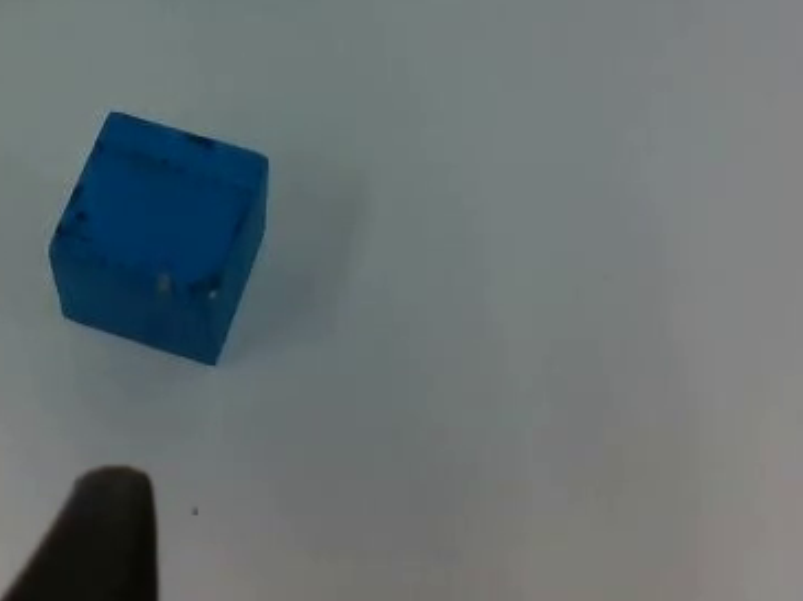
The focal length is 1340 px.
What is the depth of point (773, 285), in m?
0.420
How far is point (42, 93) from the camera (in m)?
0.459
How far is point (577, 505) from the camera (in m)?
0.385
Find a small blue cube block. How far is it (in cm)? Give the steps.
Position in the image: (159, 234)
Opposite edges: (125, 335), (190, 134)
Span in pixels = sqrt((190 - 125)^2 + (335 - 134)^2) = 211 px
Real span: about 6.4 cm
Depth = focal length * real span / span in pixels = 1340 * 6.4 / 211 = 40.6 cm
